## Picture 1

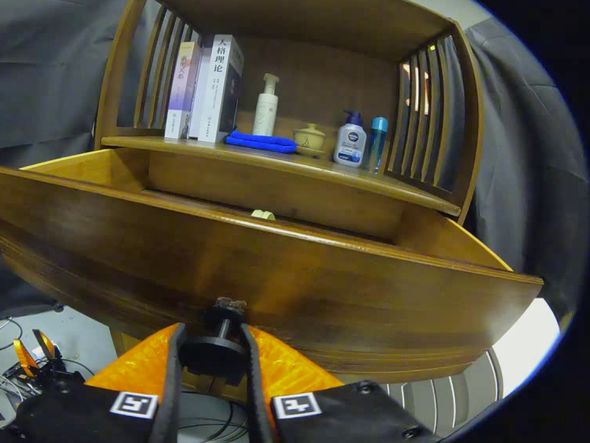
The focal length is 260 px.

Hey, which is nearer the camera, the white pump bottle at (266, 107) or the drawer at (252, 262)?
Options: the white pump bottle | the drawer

the drawer

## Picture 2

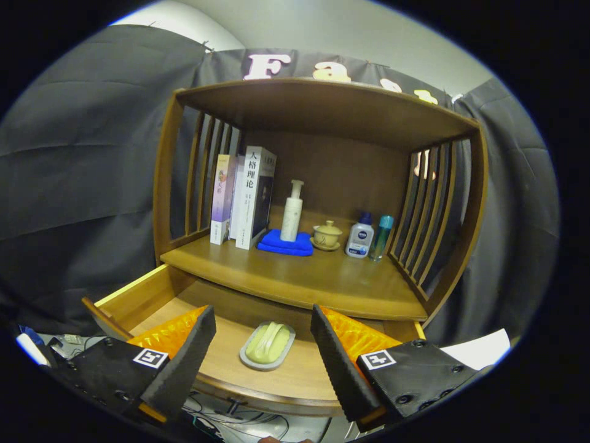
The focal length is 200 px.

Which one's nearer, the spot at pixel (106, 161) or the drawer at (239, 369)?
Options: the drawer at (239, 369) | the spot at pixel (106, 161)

the drawer at (239, 369)

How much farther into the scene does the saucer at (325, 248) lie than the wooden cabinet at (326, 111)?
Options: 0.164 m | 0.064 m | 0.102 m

0.164 m

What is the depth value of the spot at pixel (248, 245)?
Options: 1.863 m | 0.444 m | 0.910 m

0.444 m

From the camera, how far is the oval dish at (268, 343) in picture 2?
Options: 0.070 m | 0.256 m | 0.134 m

0.256 m

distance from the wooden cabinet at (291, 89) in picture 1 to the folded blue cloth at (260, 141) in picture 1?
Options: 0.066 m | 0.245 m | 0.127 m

0.245 m

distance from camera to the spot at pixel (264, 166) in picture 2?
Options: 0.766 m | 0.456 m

0.456 m

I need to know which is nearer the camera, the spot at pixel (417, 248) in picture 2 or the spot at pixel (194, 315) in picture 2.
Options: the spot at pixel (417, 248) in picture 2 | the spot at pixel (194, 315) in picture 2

the spot at pixel (194, 315) in picture 2

